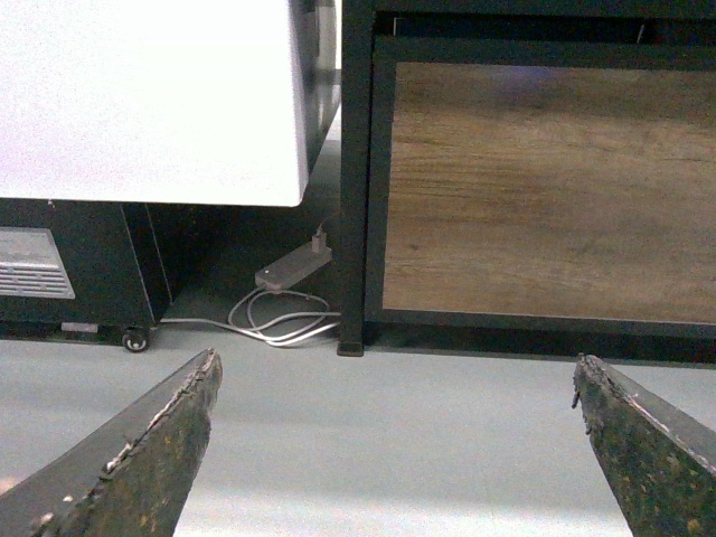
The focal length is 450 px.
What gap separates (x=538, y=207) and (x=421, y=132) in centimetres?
20.5

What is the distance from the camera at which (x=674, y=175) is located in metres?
0.620

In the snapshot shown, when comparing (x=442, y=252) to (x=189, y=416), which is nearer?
(x=189, y=416)

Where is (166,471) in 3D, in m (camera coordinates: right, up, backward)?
(-0.033, -0.035, -0.077)

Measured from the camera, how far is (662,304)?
0.734 metres

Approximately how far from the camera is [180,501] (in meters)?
0.084

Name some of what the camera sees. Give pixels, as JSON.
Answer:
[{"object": "power strip", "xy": [293, 267]}, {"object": "white cabinet", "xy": [147, 101]}, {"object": "looped white cable", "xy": [281, 324]}]

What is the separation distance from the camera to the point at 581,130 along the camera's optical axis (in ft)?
1.949

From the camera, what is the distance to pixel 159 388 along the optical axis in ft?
0.268

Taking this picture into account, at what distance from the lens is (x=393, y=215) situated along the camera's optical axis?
0.673m

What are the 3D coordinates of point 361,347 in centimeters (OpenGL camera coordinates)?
(0.9, -13.9, -83.6)

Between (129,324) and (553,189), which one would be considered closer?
(553,189)

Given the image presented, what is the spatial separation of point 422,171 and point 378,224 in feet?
0.338

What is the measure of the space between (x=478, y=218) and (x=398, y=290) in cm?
17.6

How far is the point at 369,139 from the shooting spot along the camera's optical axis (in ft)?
2.031

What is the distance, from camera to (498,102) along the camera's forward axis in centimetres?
58.1

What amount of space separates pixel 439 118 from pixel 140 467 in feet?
1.956

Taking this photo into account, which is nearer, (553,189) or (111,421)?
(111,421)
